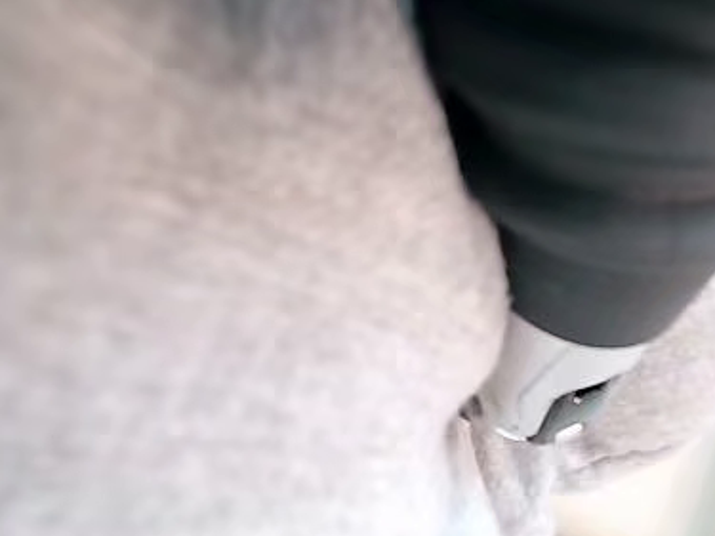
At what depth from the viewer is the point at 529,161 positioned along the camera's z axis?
57 mm

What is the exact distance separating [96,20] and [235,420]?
3.3cm

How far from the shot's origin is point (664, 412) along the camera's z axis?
0.10m

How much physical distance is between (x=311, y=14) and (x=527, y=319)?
0.04m

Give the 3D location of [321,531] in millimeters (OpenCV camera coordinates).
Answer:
(-4, 28, 61)

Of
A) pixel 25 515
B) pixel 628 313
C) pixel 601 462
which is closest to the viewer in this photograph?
pixel 25 515

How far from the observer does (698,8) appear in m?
0.04

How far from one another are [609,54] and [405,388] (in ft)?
0.13

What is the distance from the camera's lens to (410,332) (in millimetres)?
64

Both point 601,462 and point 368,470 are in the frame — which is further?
point 601,462

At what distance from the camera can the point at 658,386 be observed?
0.10 meters

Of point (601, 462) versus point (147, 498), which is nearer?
point (147, 498)

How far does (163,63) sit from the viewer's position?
0.05 meters

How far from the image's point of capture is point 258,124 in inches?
2.00

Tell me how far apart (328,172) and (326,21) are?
0.042 feet

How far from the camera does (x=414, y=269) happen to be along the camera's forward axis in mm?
63

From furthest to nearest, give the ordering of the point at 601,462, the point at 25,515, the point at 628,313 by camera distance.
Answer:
the point at 601,462 > the point at 628,313 > the point at 25,515

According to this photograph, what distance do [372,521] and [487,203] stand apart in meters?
0.04

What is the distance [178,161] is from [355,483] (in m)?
0.04

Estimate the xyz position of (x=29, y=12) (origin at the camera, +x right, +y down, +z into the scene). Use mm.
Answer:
(-21, -17, 42)

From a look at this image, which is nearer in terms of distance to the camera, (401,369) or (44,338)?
(44,338)

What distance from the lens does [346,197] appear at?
5.7 cm

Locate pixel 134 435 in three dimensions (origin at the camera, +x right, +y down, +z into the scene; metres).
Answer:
(-0.017, 0.013, 0.047)
